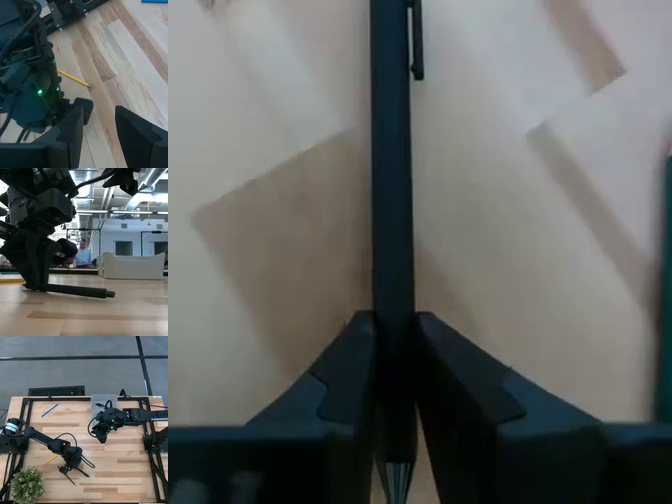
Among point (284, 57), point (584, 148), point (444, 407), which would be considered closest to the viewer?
point (444, 407)

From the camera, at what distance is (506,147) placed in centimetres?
11.6

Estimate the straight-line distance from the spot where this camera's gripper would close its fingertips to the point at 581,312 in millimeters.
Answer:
46

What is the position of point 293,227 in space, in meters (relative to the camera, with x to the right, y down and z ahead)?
(-0.028, -0.005, 0.098)

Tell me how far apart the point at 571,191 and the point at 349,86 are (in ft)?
0.199

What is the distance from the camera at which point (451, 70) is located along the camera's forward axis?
0.114 metres

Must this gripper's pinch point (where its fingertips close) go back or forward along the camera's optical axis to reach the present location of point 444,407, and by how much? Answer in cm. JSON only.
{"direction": "back", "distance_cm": 2.8}

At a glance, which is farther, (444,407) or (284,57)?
(284,57)

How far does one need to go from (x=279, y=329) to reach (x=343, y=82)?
0.193 ft

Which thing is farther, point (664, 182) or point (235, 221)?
point (664, 182)

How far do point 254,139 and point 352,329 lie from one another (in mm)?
48

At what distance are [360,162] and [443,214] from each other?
0.075 feet

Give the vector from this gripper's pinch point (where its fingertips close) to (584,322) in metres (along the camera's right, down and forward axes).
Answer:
(0.046, -0.003, 0.006)

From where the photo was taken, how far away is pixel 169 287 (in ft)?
0.288

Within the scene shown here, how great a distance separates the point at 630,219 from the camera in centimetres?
12.4

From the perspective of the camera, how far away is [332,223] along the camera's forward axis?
10.0 centimetres

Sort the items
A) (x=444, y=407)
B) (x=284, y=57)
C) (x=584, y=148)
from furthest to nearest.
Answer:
1. (x=584, y=148)
2. (x=284, y=57)
3. (x=444, y=407)

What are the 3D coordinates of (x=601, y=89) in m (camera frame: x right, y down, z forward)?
(0.046, -0.042, 0.127)

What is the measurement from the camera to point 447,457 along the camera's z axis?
0.082 m

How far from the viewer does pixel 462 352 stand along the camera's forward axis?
0.277ft

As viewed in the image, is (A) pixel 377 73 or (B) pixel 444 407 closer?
(B) pixel 444 407

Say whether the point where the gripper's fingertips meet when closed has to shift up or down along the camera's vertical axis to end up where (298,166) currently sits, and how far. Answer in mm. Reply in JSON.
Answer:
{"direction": "up", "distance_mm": 39}

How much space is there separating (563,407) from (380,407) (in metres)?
0.040

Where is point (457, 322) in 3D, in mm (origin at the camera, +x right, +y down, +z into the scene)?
(8, 16, 106)

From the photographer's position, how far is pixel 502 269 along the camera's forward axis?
0.111 meters

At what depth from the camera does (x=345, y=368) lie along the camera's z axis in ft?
0.245

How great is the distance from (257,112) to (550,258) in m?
0.077
